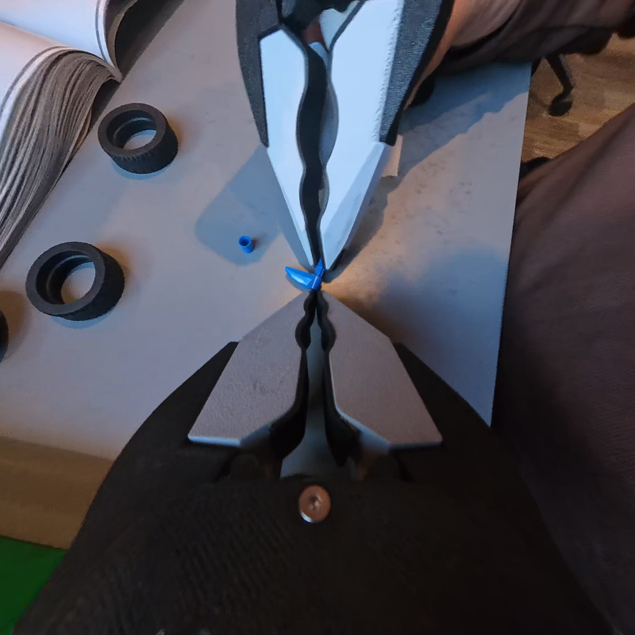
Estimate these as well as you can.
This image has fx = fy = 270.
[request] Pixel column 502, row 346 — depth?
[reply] 15.2 centimetres
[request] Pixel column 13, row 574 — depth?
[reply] 10.3 centimetres
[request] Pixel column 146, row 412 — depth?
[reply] 14.0 centimetres
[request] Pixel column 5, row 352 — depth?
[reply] 14.7 centimetres
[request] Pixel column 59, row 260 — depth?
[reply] 14.9 centimetres
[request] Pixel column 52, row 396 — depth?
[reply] 14.1 centimetres
